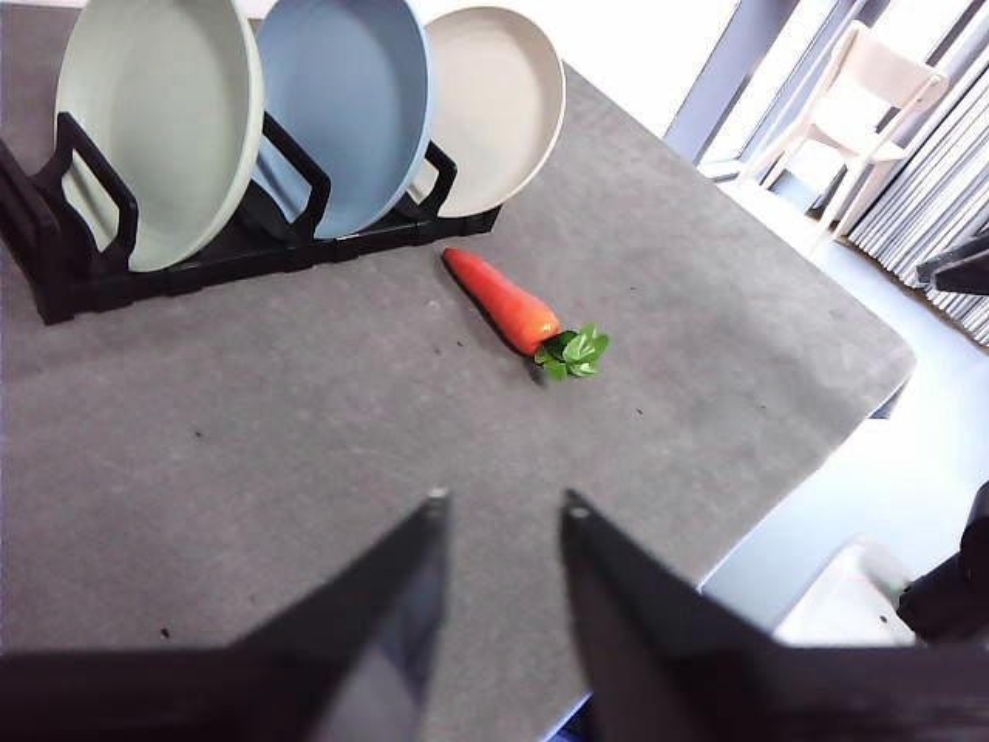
<question>As pictured, are the gripper fingers to the left or the right of the black plate rack at <73, 277>? Format: JSON</question>
<answer>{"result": "right"}</answer>
<question>is the carrot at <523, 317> close enough for the fingertips if they can only reach 20cm? Format: JSON</question>
<answer>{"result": false}</answer>
<question>Along the gripper's pointing axis, does a displacement of 50cm bring the fingertips beyond the plane level with the black plate rack at <73, 277>? Format: JSON</question>
<answer>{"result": true}</answer>
